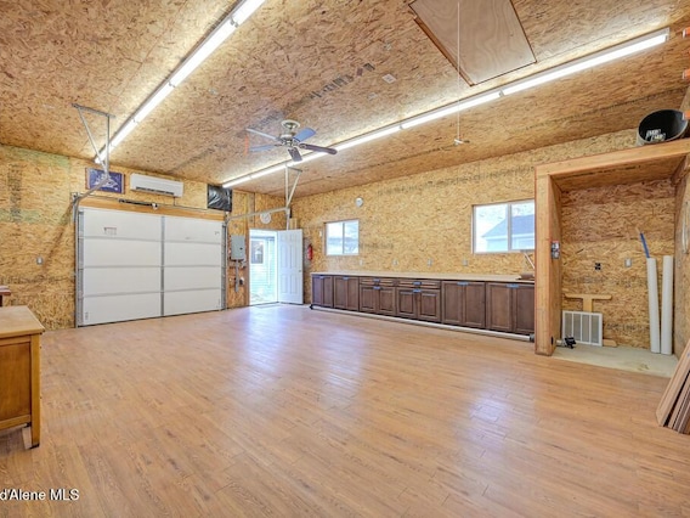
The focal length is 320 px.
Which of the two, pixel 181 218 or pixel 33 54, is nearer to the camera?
pixel 33 54

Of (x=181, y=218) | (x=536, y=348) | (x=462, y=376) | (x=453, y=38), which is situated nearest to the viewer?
(x=453, y=38)

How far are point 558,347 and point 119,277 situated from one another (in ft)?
27.1

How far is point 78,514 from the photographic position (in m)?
1.65

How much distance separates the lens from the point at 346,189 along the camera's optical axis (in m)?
8.67

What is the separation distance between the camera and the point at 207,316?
747cm

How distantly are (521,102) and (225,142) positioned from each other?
14.4ft

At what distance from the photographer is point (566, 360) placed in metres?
4.24

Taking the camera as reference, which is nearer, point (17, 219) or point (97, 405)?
point (97, 405)

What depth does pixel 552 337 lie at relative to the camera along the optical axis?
4497 mm

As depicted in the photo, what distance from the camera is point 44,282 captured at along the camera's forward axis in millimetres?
5927

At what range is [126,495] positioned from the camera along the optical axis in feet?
5.85

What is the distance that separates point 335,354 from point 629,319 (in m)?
4.49

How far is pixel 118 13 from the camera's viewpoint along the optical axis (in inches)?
102

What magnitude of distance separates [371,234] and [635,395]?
5.80 metres

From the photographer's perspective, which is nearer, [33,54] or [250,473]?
[250,473]

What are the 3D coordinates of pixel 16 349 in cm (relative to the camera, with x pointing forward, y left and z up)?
(224, 232, -64)

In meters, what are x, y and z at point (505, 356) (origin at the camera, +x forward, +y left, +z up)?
(4.35, -2.15, -1.31)

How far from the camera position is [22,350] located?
2.26m

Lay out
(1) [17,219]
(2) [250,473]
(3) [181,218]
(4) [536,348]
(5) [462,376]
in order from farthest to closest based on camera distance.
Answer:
1. (3) [181,218]
2. (1) [17,219]
3. (4) [536,348]
4. (5) [462,376]
5. (2) [250,473]

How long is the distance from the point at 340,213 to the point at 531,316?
207 inches

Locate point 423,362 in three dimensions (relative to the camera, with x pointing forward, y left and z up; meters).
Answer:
(4.09, -0.98, -1.31)

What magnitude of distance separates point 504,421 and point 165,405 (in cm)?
292
